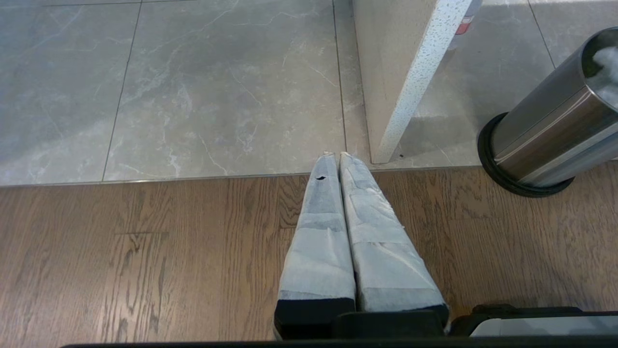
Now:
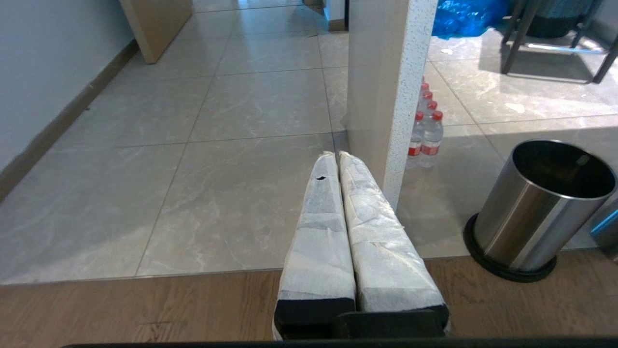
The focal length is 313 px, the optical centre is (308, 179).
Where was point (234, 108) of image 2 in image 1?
out of view
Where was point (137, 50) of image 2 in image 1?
out of view
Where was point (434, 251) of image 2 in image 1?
[442, 159]
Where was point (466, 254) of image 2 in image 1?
[477, 164]
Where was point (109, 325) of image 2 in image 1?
[84, 234]
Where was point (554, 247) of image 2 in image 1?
[583, 169]
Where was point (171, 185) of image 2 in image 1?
[128, 65]
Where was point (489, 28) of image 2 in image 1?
out of view
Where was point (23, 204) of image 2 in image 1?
out of view
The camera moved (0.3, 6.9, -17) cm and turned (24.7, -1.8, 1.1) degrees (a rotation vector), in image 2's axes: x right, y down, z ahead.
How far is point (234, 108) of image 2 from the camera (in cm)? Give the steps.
In image 1: out of view, so can't triangulate
Depth by eye ≈ 159.2 cm
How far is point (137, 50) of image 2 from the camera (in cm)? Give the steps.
In image 1: out of view, so can't triangulate
Depth by eye ≈ 222.3 cm
